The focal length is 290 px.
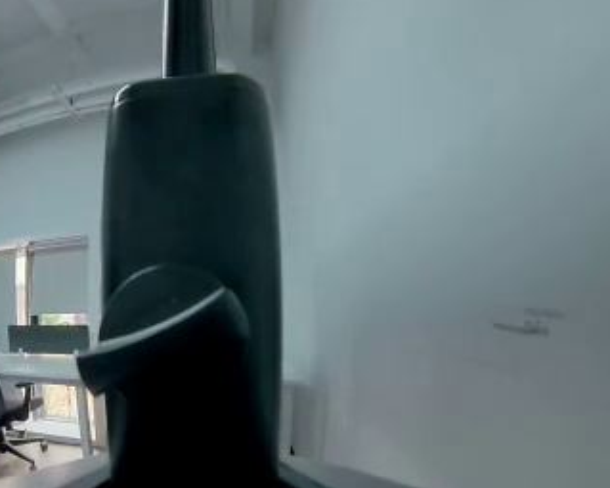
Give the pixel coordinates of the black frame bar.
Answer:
[190,312]

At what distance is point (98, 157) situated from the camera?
1.95 meters

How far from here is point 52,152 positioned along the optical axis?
186.5cm

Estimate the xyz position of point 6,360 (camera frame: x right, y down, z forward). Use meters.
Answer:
(-1.999, 0.718, 1.146)

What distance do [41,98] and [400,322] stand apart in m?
2.67

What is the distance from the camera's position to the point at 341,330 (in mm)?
1175

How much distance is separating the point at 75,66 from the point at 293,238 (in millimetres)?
2486

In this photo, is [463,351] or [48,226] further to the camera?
[48,226]

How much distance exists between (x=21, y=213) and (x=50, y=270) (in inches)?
22.89

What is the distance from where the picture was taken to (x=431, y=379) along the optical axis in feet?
2.05

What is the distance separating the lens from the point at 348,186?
1.15 metres

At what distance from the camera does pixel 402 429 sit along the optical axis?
2.230 ft

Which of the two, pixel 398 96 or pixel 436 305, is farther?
pixel 398 96

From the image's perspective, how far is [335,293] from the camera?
4.132ft

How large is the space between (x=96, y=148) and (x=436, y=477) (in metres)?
2.77

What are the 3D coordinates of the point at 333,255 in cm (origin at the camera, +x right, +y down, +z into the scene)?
(12.3, 4.8, 129.9)

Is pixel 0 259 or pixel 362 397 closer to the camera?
pixel 362 397

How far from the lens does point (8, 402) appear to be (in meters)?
0.93
